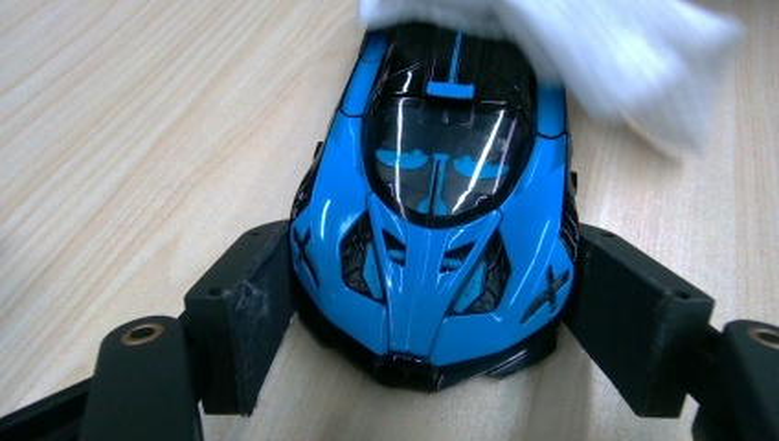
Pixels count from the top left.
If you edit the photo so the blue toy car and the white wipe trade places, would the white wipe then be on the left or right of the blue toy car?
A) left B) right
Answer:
A) left
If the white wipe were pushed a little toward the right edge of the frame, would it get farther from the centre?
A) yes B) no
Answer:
A) yes
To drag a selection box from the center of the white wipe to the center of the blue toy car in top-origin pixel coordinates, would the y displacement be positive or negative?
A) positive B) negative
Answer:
A) positive
